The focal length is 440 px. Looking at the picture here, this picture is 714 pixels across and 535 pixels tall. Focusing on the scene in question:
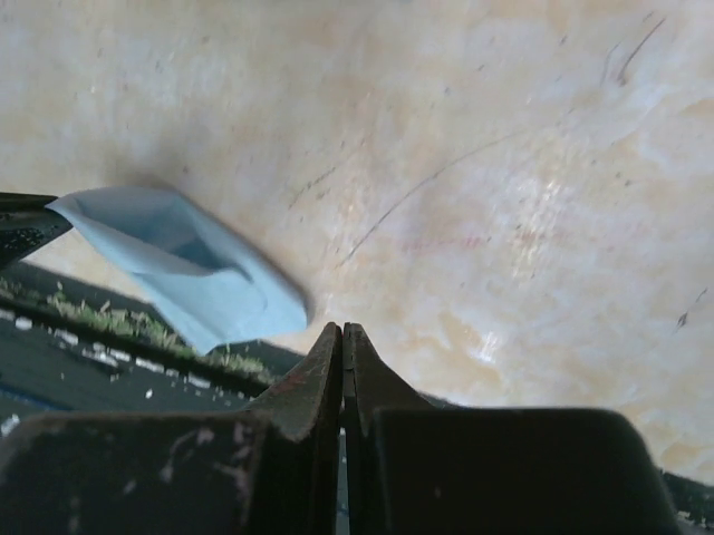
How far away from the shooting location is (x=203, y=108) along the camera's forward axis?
0.22 metres

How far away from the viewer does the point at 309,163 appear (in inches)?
8.63

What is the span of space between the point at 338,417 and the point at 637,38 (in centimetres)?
19.5

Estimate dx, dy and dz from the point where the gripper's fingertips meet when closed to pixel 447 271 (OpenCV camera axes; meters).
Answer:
(0.050, -0.020, 0.076)

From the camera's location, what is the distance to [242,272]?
0.785 ft

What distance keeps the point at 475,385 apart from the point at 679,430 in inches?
4.28

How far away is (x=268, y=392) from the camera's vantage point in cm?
8.8

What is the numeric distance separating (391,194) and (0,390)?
0.31 meters

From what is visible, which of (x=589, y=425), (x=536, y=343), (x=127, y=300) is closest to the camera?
(x=589, y=425)

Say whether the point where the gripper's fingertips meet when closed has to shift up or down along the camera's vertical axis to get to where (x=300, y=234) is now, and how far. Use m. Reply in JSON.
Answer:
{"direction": "up", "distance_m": 0.040}

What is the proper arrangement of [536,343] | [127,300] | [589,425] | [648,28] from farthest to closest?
1. [127,300]
2. [536,343]
3. [648,28]
4. [589,425]

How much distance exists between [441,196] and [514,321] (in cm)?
7.6

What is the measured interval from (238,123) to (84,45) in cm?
8.9

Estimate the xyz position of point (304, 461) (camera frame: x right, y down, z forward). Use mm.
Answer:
(-6, 20, 47)

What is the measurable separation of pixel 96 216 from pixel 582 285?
232 mm

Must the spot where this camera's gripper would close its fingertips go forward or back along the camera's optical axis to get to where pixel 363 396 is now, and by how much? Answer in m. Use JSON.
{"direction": "back", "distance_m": 0.065}

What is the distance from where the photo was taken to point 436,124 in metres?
0.20

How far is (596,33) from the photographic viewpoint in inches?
7.09

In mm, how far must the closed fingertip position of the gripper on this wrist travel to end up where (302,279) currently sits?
97

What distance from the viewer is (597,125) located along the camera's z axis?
191 mm

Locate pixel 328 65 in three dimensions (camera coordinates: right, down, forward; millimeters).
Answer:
(-13, -96, 203)

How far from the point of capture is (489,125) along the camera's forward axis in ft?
0.65

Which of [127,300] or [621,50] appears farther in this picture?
[127,300]

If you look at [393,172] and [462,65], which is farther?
[393,172]

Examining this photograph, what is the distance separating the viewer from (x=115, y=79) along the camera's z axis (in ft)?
0.73

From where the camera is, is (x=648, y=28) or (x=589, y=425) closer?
(x=589, y=425)

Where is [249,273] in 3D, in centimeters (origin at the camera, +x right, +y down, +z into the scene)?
(-5.9, 0.1, 24.1)
